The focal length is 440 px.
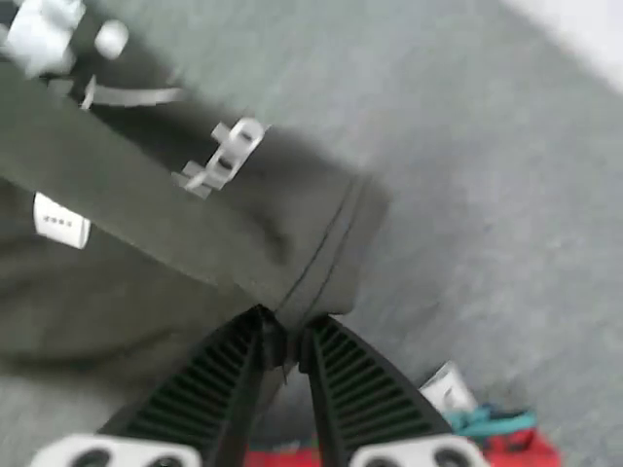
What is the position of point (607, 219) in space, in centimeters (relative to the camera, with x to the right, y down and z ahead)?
(19.8, -1.0, 30.5)

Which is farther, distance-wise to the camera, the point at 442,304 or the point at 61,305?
the point at 442,304

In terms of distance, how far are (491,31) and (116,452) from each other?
30.1cm

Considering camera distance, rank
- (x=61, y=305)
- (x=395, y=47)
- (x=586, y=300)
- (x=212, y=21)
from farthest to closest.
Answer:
(x=586, y=300)
(x=395, y=47)
(x=212, y=21)
(x=61, y=305)

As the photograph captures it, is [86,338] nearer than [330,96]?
Yes

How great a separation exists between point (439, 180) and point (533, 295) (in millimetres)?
98

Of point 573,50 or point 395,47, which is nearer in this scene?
point 395,47

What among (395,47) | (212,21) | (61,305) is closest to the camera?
(61,305)

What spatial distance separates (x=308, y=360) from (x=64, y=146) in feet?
0.365

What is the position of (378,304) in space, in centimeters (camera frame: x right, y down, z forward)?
(3.2, 3.9, 24.3)

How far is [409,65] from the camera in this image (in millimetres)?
257

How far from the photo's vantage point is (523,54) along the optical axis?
0.945ft

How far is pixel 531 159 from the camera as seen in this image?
0.932ft

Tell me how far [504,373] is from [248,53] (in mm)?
237

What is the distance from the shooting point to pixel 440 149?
26.0cm

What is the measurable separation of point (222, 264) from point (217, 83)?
10.5cm

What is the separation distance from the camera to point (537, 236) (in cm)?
28.2

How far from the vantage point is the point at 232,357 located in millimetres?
104

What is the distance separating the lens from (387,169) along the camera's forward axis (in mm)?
247

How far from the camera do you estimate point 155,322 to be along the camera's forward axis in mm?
185

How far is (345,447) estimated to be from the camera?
0.079m

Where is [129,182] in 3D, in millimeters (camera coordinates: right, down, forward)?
(-68, -18, 157)
